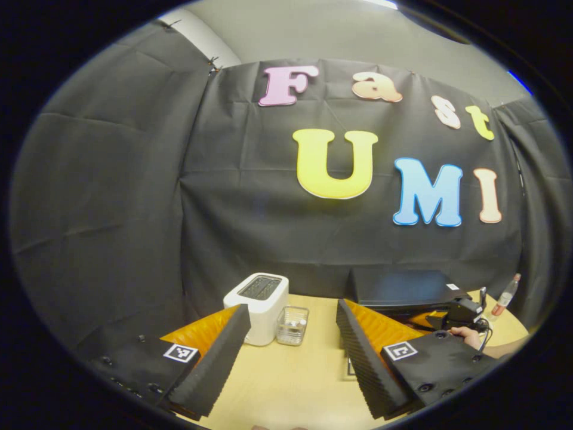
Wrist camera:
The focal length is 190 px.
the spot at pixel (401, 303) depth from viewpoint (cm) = 35.8
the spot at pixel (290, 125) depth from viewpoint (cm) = 75.5
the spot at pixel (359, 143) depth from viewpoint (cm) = 70.3
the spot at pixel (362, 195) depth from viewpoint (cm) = 71.7
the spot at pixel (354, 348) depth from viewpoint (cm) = 7.9
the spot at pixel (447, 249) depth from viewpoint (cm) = 64.7
